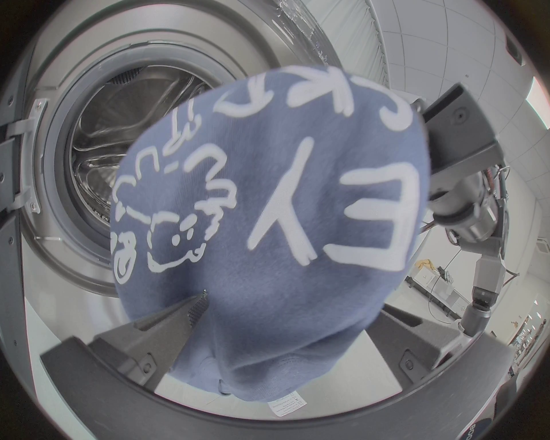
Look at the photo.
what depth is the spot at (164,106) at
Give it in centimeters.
Around 27.5 cm.

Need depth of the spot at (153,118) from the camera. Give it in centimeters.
Around 27.0 cm.

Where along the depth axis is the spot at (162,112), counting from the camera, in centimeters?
Around 27.9 cm.

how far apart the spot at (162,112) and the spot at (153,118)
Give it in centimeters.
Around 3.0 cm.

